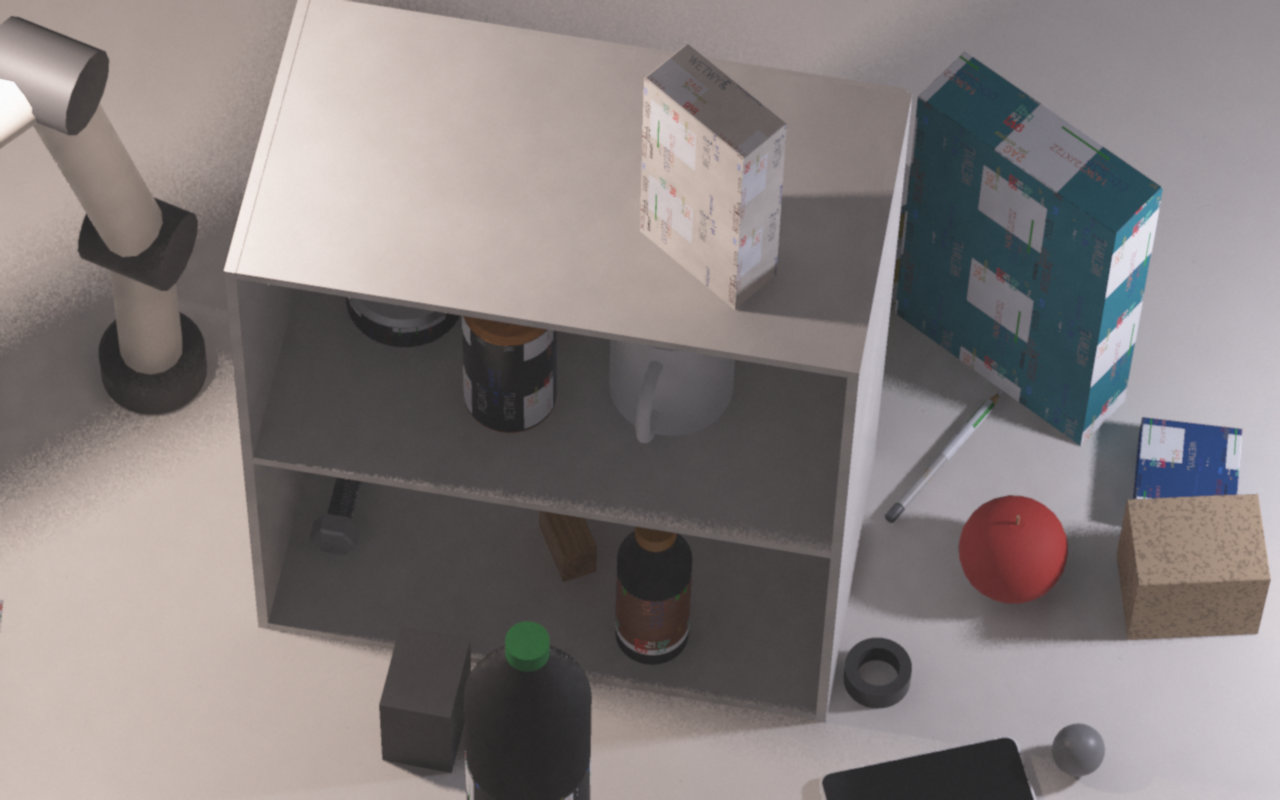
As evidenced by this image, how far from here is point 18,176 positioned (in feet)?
13.166

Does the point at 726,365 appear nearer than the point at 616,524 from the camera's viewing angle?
Yes

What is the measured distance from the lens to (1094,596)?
3.824m

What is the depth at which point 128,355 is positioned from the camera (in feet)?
12.678

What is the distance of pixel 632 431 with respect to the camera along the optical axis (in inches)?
142.13

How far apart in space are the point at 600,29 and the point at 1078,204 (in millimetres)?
578

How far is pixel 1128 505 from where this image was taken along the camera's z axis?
3.771 meters

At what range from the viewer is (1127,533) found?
3.779 m

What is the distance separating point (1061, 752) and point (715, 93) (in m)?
0.692

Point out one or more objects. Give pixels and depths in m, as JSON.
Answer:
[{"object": "ball", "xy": [1078, 749], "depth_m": 3.713}, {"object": "can", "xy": [508, 373], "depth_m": 3.537}]

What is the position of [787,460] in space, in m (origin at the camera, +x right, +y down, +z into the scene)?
(0.104, 0.043, 3.599)

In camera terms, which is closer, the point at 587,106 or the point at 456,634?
the point at 587,106

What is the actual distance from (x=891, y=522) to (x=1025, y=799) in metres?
0.255

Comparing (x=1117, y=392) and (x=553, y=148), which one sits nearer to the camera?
(x=553, y=148)

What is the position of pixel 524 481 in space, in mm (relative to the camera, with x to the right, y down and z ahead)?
(-81, 57, 3587)

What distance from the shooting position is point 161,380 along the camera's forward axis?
12.704 ft

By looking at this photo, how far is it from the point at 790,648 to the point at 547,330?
0.398m

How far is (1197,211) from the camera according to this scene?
4013 millimetres
